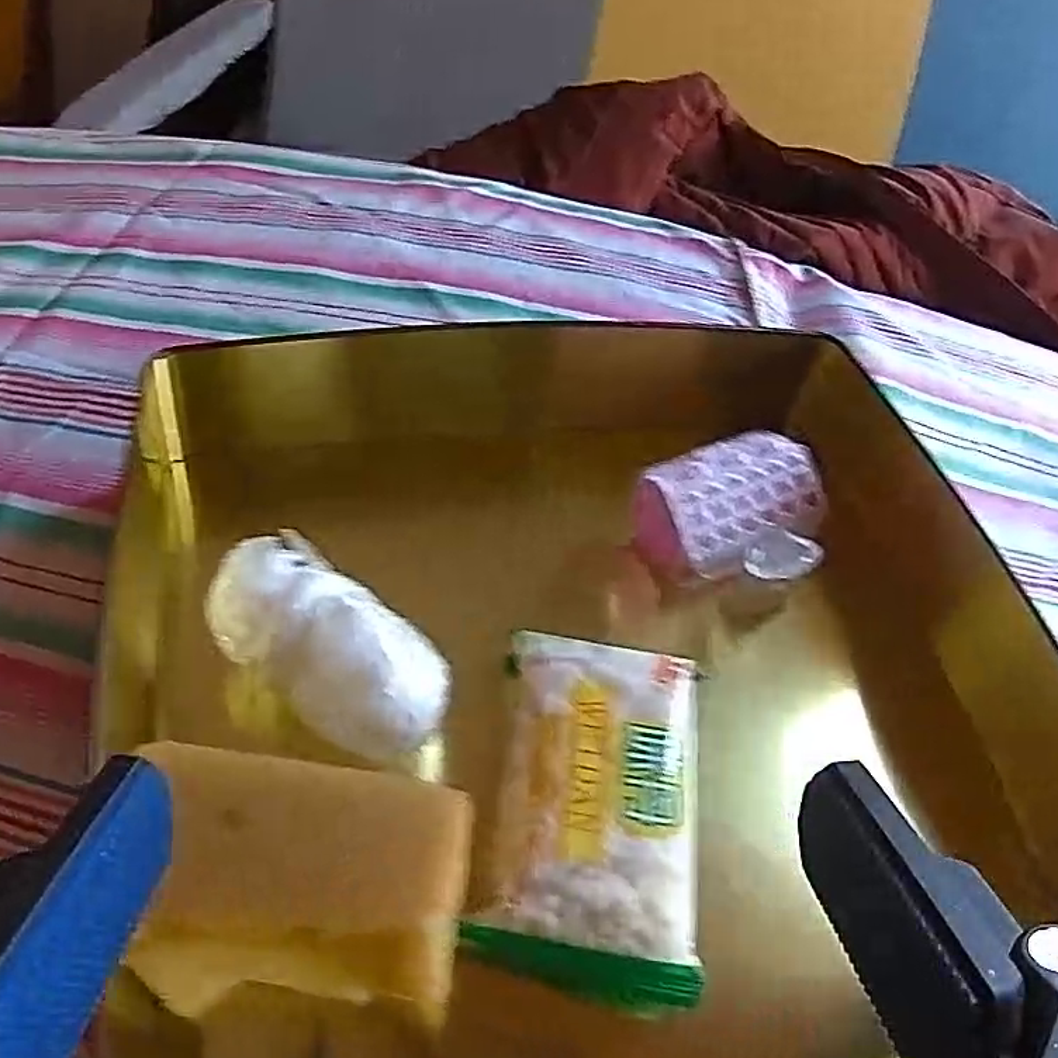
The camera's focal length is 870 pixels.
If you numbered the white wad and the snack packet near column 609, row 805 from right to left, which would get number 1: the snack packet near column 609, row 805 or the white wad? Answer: The snack packet
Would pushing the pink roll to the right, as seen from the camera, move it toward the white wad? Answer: No
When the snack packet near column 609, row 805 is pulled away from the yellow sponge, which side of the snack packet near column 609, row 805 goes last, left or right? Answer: Left
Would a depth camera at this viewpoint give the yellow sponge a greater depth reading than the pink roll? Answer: No
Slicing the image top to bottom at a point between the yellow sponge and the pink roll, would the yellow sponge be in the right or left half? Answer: Left
